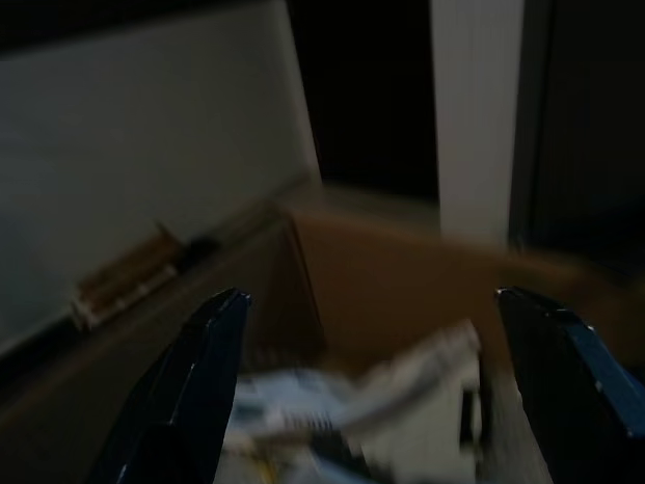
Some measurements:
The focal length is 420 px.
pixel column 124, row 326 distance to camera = 25.8 centimetres
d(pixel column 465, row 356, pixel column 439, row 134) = 61.9 centimetres
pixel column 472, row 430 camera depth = 24.8 centimetres
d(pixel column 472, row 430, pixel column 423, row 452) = 3.3 centimetres
